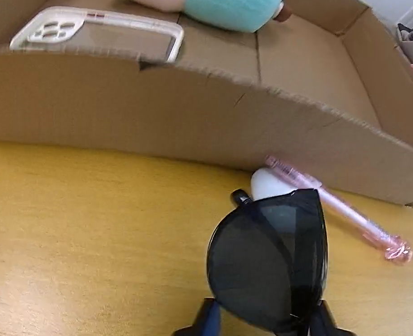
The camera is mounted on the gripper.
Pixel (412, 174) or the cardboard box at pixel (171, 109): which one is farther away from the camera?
Pixel (412, 174)

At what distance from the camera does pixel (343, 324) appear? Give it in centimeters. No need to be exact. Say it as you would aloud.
Fifteen centimetres

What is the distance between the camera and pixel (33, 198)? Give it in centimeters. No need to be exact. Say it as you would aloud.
Fourteen centimetres

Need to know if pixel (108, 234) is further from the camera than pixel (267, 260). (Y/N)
Y

